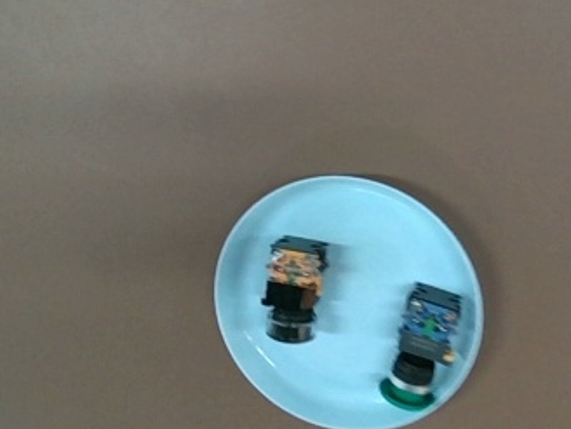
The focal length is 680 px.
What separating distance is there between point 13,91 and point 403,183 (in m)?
0.294

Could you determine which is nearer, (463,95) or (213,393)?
(463,95)

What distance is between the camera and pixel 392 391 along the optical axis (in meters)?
0.449

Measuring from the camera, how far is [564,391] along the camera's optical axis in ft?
1.437

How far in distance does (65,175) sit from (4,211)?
65mm

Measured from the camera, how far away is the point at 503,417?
17.99 inches

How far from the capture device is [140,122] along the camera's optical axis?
48.8 cm

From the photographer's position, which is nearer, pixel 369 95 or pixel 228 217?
pixel 369 95

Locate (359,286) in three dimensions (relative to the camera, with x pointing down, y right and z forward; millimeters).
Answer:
(50, 52, 465)

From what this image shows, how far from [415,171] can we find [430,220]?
0.033 meters

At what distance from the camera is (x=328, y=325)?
48.0 centimetres

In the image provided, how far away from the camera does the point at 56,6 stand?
485 mm

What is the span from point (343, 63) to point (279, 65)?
0.044 metres

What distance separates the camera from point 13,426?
599 millimetres

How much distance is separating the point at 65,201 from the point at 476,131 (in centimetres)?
30.7

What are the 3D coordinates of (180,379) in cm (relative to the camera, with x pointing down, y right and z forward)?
(12.6, -7.9, 53.4)

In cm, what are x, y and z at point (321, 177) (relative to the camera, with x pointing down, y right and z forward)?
(-2.4, 2.4, 43.7)

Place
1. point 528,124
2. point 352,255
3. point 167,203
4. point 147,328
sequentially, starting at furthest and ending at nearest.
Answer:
point 147,328, point 167,203, point 352,255, point 528,124

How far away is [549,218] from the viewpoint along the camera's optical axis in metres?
0.413

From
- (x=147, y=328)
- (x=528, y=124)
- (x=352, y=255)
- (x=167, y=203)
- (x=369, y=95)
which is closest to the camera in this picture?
(x=528, y=124)

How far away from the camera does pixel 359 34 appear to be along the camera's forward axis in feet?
1.383

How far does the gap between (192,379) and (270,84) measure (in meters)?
0.234

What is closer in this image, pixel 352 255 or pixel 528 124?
pixel 528 124
